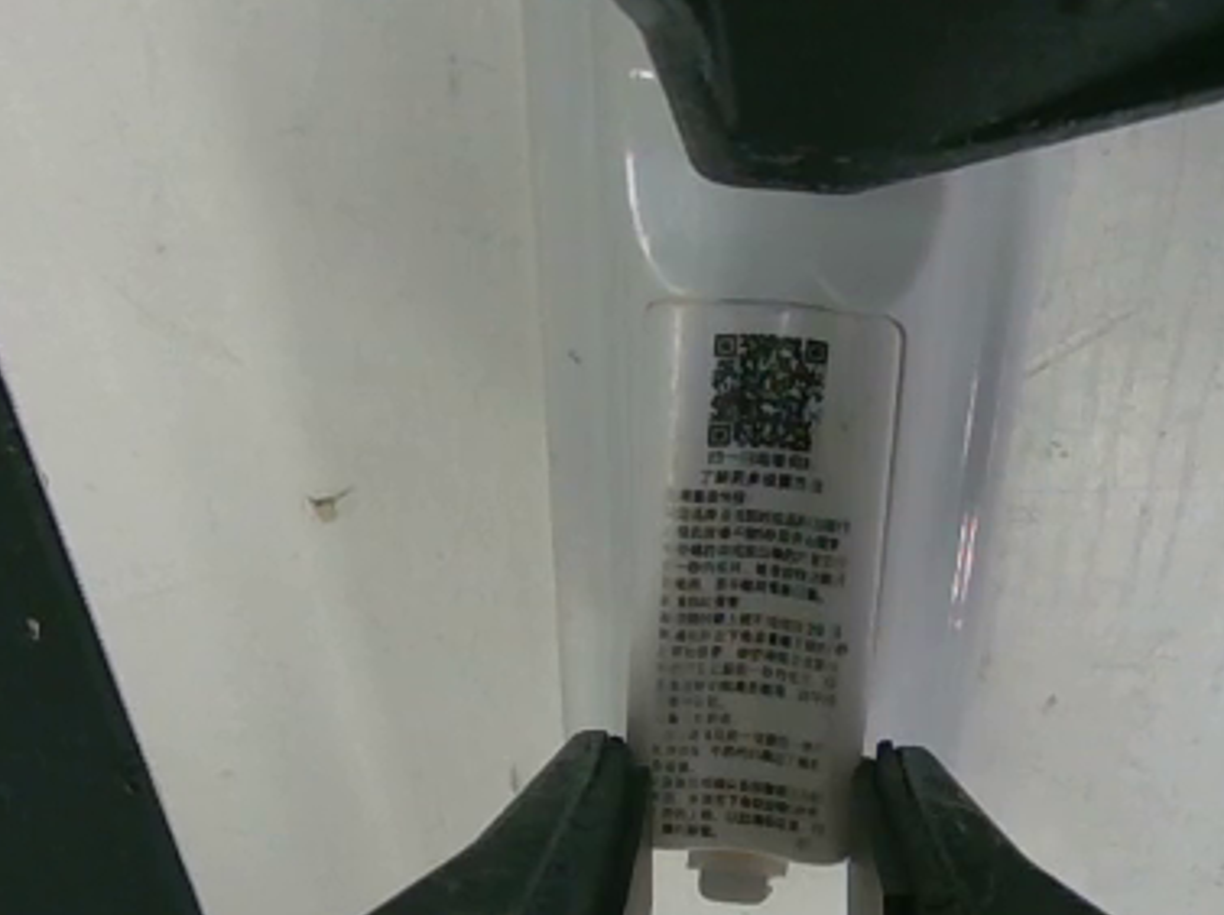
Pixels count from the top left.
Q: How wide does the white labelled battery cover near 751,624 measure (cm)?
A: 2cm.
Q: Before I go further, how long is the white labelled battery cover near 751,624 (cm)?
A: 5cm.
